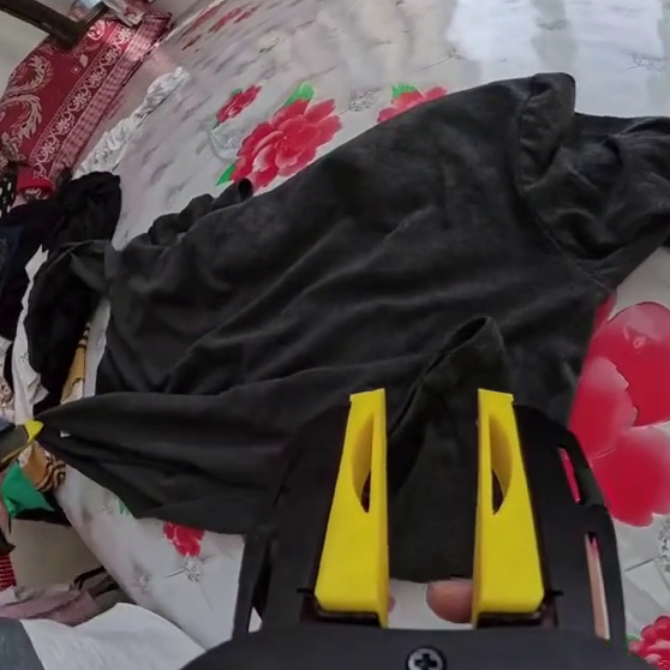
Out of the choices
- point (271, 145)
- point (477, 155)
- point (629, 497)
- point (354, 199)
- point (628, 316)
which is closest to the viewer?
point (629, 497)

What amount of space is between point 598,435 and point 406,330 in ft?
0.458

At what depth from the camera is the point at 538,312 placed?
0.179 meters

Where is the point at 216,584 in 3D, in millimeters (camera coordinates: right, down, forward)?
(-128, 228, 261)

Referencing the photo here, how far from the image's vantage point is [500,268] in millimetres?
198

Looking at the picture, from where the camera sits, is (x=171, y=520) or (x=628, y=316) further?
(x=171, y=520)

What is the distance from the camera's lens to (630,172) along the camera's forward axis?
0.144 meters

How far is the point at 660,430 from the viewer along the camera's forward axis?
127 mm

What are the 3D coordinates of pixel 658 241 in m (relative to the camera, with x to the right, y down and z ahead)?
(0.189, -0.070, 0.141)

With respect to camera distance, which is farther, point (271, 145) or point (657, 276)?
point (271, 145)

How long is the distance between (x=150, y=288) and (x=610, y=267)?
0.425 m

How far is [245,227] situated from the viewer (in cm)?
30.9

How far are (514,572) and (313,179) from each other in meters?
0.297

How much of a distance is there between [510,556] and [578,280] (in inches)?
7.13

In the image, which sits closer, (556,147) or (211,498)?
(556,147)

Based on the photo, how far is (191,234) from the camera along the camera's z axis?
1.062 feet

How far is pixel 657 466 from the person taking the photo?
122mm

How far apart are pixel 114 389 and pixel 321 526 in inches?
16.13

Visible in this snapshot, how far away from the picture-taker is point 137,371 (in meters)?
0.363

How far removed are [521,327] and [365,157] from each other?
0.581 feet

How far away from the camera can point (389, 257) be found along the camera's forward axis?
0.239 metres

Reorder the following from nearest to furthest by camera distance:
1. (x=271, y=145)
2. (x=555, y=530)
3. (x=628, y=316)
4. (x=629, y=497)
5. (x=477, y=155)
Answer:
(x=555, y=530), (x=629, y=497), (x=628, y=316), (x=477, y=155), (x=271, y=145)

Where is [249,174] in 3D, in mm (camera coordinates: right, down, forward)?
(-105, -187, 379)
